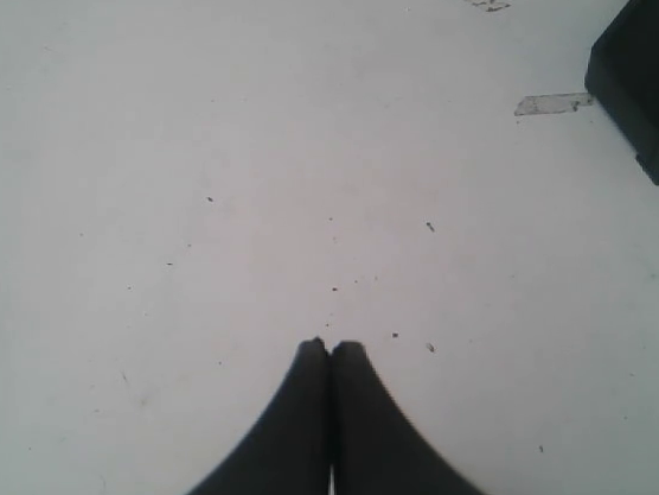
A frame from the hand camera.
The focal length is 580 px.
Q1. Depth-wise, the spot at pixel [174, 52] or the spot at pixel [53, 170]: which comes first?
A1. spot at pixel [53, 170]

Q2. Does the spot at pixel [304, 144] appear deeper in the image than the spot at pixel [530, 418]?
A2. Yes.

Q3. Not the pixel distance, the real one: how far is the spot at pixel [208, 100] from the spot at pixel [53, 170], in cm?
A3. 12.6

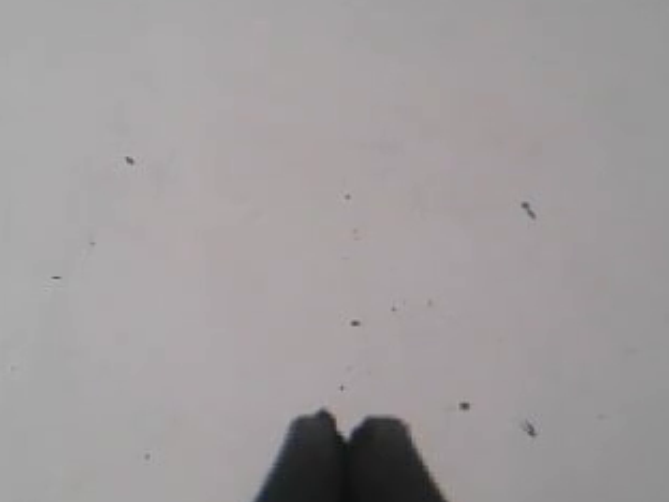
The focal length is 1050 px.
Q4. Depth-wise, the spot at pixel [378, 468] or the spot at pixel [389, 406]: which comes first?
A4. spot at pixel [378, 468]

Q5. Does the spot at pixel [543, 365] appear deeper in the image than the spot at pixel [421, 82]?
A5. No.

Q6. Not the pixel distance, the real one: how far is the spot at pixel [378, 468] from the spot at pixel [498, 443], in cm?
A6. 18.0

